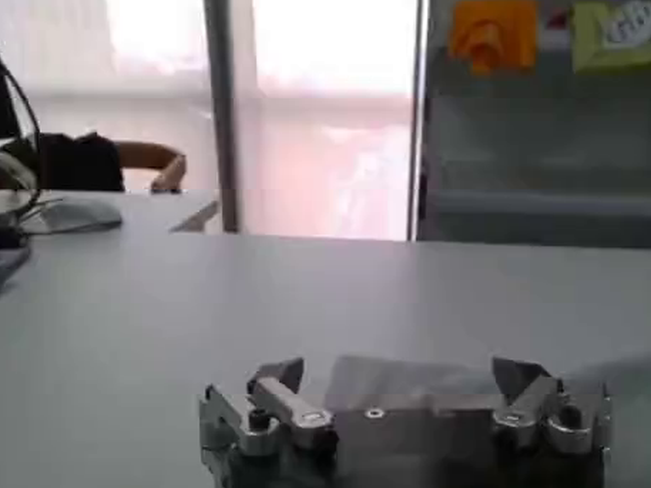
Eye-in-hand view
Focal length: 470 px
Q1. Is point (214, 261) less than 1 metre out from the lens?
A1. yes

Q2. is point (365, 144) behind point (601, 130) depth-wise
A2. yes

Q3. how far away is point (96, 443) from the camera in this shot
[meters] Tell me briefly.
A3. It's about 0.28 metres away.

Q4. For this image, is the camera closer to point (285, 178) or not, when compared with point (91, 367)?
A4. no

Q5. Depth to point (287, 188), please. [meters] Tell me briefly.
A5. Approximately 1.79 metres.

